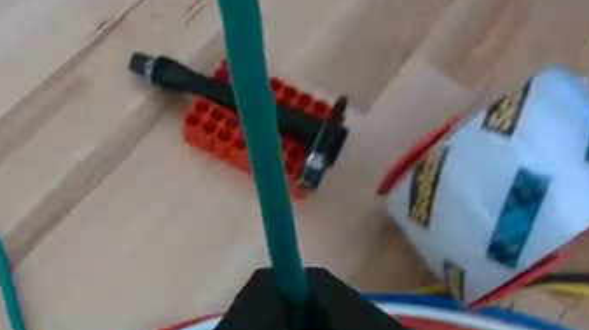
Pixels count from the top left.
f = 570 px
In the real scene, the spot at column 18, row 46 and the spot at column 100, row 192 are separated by 9.1 cm, point to point.
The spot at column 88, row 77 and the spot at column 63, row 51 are 2.0 cm apart.
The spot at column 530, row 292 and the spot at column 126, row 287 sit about 17.7 cm from each other.
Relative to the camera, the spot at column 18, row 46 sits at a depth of 26.7 cm.
